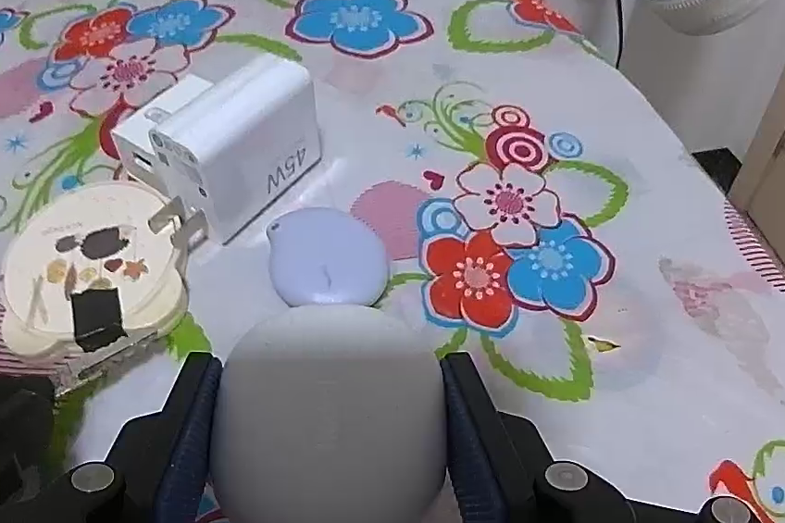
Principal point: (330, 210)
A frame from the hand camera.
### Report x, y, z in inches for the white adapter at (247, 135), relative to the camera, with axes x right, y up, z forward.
(-1.0, 1.1, 7.3)

